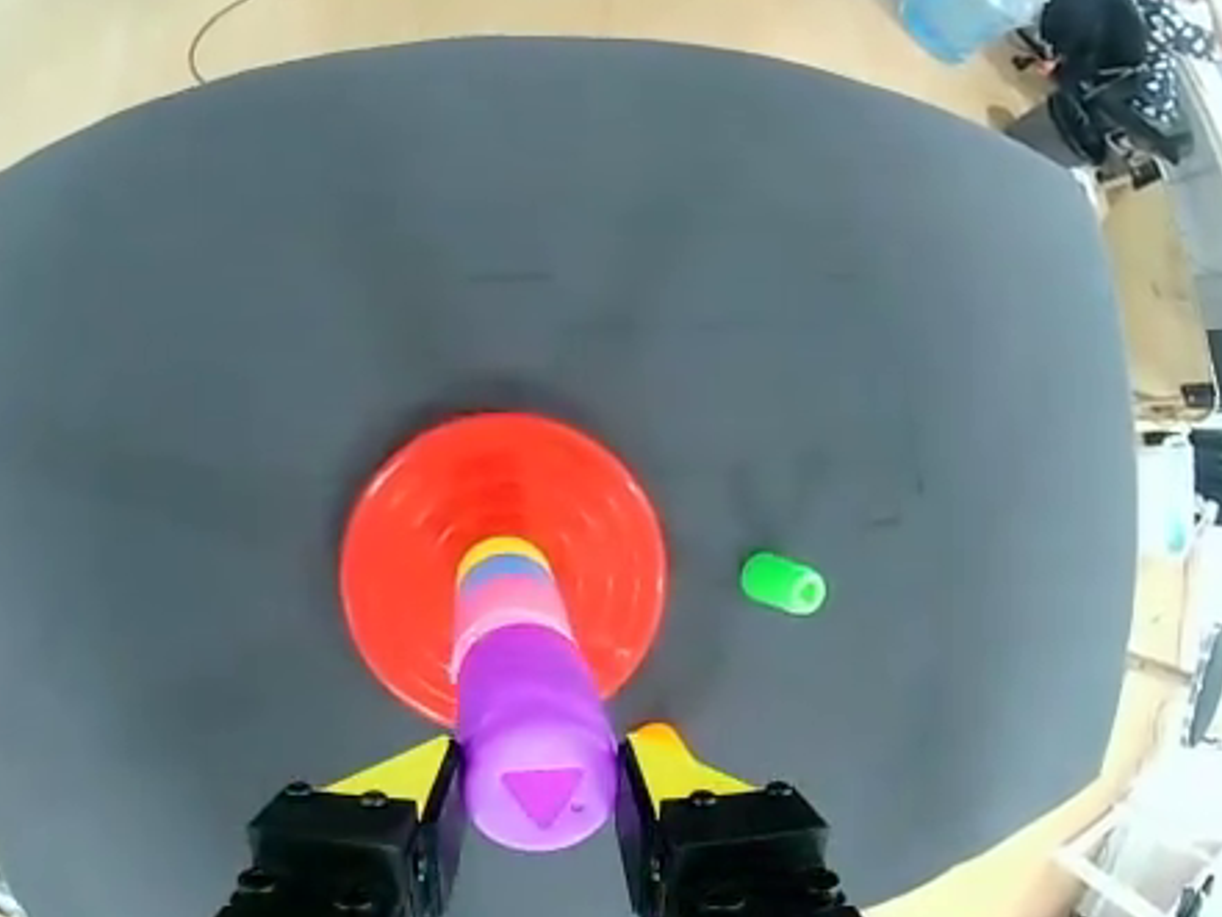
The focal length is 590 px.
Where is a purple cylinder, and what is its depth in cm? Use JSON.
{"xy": [533, 732], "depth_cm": 10.4}
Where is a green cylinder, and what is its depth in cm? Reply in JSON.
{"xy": [788, 585], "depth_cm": 28.7}
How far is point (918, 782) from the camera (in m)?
0.37
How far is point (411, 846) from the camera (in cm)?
7.4
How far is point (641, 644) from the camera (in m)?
0.30
